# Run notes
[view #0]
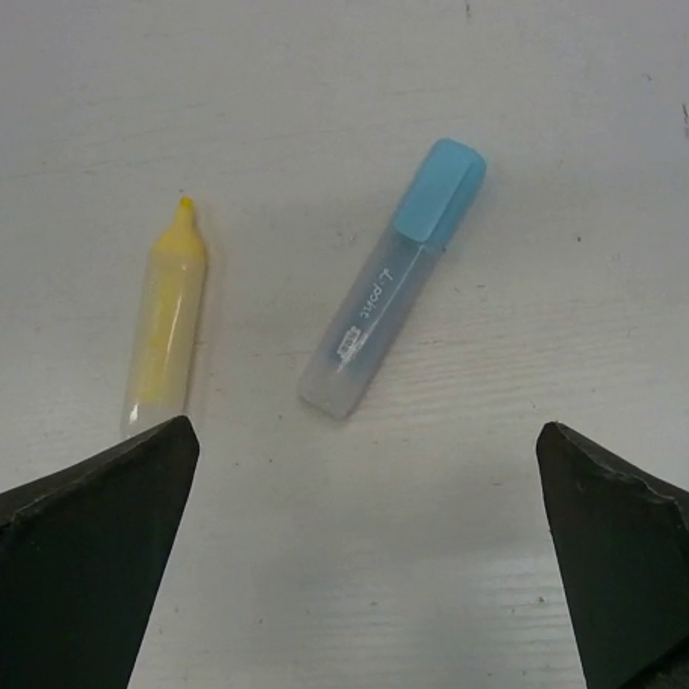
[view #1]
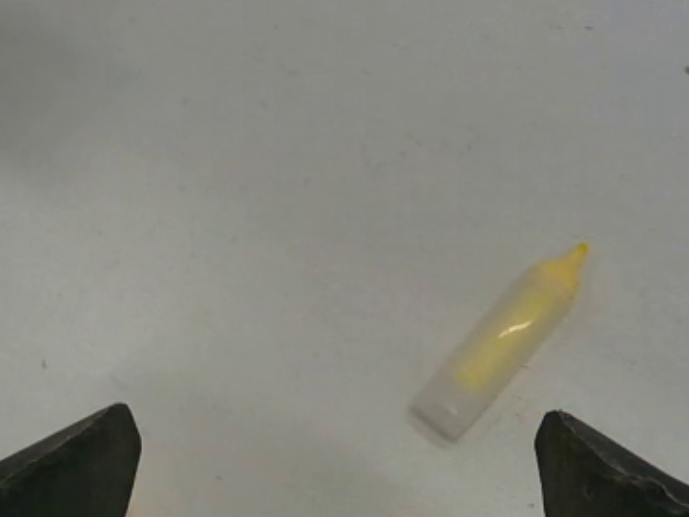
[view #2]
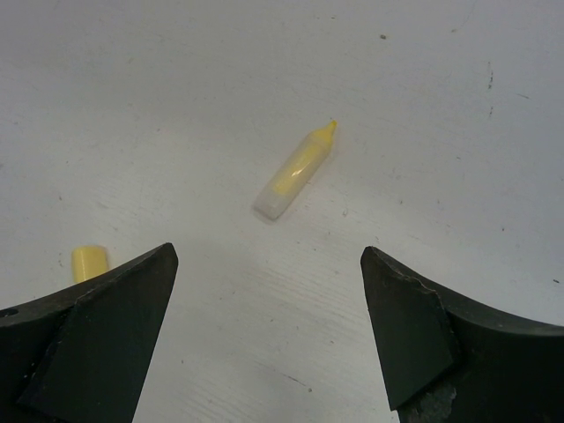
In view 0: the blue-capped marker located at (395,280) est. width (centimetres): 2.3
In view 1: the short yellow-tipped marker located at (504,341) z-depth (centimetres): 30.4
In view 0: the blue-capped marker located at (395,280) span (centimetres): 11.7
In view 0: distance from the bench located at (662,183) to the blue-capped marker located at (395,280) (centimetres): 11.4
